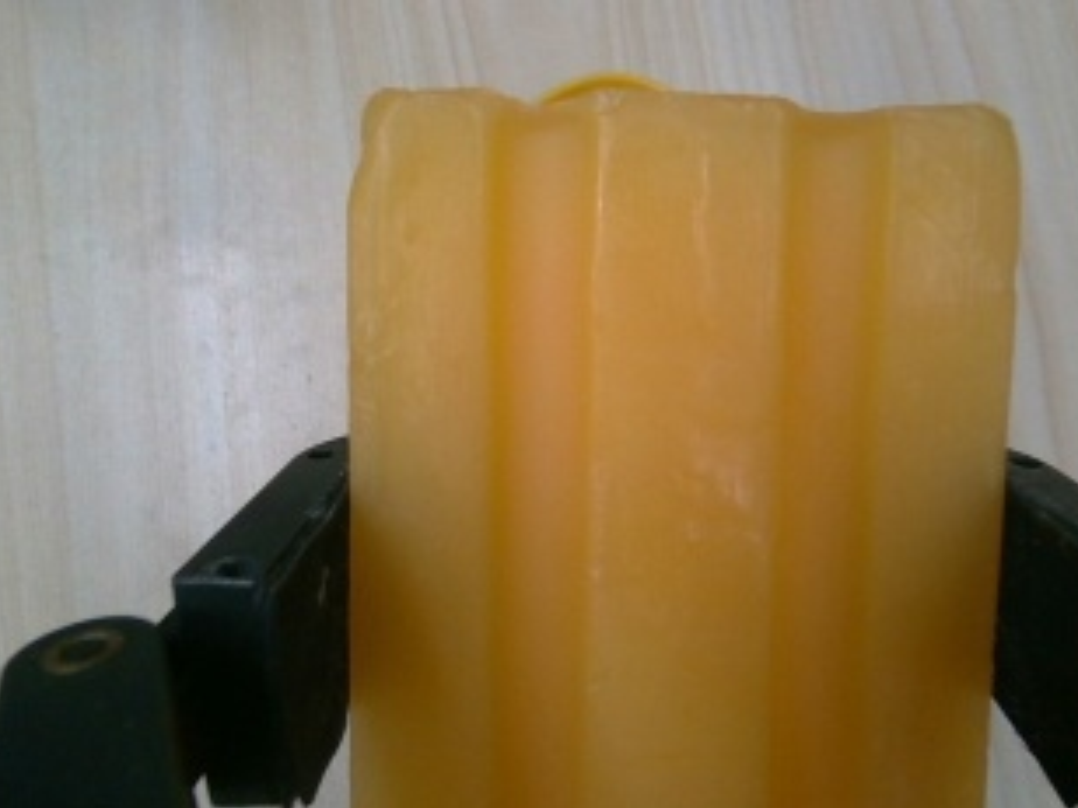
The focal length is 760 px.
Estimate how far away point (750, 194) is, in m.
0.071
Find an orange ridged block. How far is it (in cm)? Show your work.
Position in the image: (680, 470)
Endpoints: (351, 459), (1002, 459)
Size in the image = 1002 − 351 = 651 px
Actual size ≈ 6.7 cm
Distance from the camera = focal length × actual size / size in the image = 760 × 6.7 / 651 = 7.8 cm
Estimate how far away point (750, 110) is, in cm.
7.2
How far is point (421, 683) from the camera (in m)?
0.077
